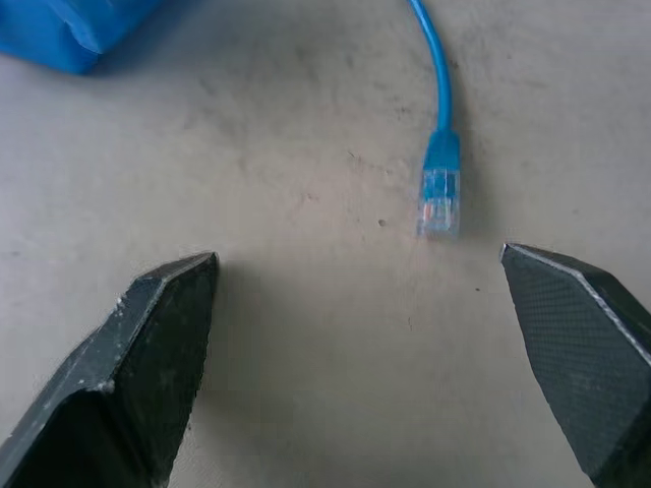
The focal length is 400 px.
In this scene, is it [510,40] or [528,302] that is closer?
[528,302]

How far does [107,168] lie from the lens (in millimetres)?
113

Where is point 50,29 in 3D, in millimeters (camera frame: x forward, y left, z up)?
(107, 74, 58)

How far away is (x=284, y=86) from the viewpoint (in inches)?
5.18

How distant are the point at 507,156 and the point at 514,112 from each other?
0.067 feet

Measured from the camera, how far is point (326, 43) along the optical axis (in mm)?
144

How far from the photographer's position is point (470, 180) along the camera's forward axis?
0.395ft

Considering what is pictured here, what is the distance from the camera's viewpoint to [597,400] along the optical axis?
66mm

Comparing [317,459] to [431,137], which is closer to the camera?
[317,459]

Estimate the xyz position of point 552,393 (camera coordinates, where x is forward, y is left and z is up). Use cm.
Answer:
(7.9, -4.5, -2.9)

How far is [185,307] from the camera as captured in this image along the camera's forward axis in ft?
0.260

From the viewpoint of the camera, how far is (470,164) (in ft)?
0.404

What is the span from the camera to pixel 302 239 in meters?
0.108

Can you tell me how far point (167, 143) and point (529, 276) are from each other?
103mm

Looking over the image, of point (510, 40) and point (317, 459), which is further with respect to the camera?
point (510, 40)

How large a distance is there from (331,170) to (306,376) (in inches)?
2.32

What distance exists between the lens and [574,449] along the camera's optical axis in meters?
0.071

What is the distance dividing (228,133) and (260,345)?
0.212 ft

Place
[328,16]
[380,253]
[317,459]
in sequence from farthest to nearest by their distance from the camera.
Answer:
[328,16] → [380,253] → [317,459]

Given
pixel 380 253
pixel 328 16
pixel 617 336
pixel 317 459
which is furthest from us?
pixel 328 16

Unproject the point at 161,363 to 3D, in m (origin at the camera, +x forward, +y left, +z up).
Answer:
(0.068, 0.028, -0.020)

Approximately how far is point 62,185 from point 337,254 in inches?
3.07
